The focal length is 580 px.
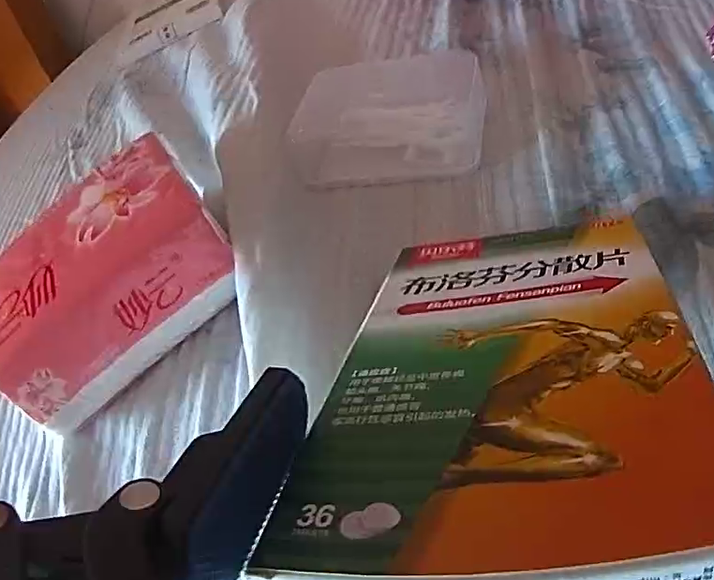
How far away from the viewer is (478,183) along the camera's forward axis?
0.236 meters

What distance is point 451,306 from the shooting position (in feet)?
0.473

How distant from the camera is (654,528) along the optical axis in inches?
2.75

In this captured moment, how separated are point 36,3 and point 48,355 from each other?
541mm

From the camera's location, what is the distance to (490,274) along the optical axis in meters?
0.154

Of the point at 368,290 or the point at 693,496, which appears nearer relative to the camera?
the point at 693,496

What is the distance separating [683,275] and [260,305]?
152mm

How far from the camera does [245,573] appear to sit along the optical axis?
0.087m

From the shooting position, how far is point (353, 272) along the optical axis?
23.0 centimetres

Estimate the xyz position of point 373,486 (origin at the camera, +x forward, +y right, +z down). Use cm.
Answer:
(9.7, 0.2, 3.4)

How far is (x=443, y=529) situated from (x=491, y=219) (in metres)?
0.158

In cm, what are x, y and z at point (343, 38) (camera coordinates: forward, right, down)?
(35.2, -1.4, -16.2)

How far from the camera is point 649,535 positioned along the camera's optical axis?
69 millimetres

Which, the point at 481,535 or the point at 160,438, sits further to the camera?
the point at 160,438

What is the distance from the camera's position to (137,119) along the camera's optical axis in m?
0.377

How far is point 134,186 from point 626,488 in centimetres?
20.5

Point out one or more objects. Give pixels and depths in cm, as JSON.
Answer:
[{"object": "green-and-orange medicine box", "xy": [532, 394], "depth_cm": 10.6}, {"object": "pink tissue pack", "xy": [101, 282], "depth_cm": 20.5}]

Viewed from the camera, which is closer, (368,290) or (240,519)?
(240,519)
